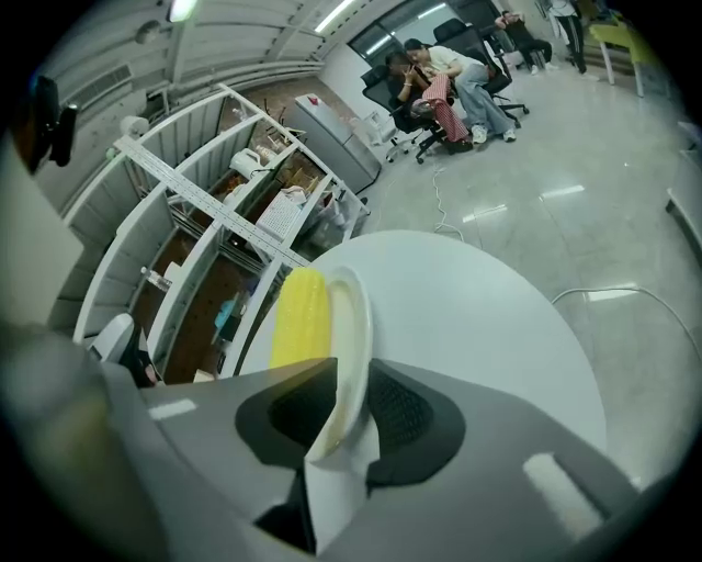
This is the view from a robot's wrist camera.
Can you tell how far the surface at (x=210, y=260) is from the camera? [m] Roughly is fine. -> 1.05
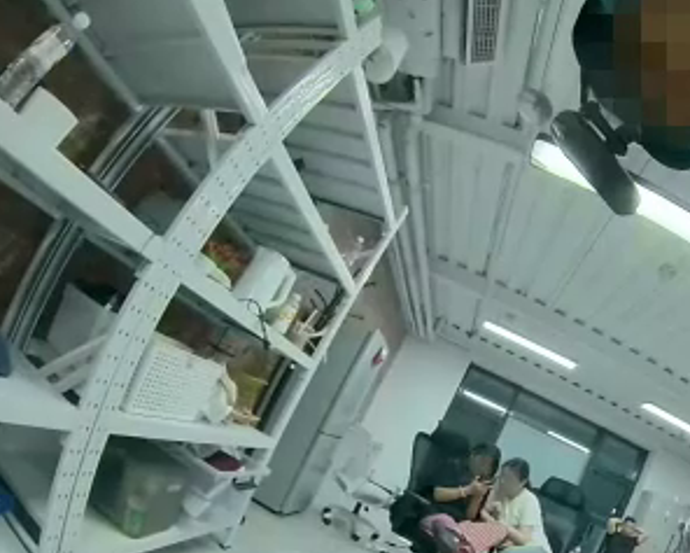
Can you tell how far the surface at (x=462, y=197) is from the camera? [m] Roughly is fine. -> 2.88
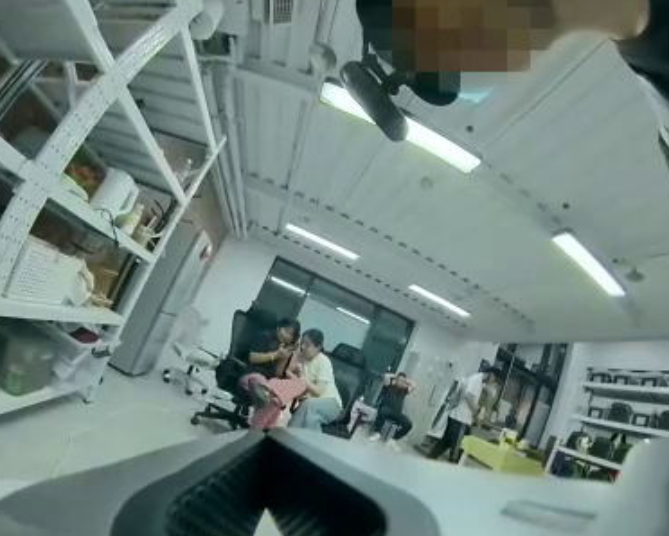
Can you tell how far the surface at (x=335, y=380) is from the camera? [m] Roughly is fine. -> 2.33
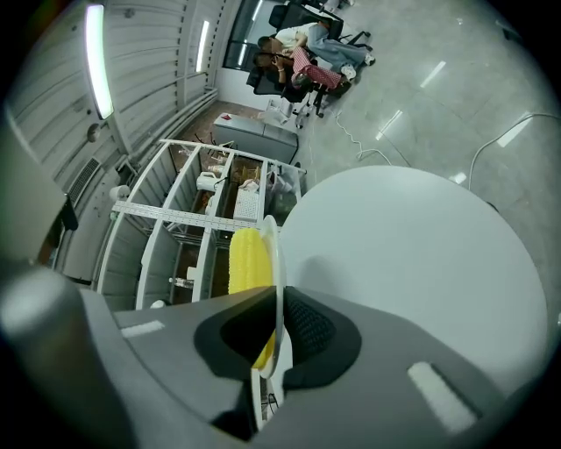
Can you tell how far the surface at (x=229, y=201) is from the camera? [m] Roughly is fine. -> 1.71
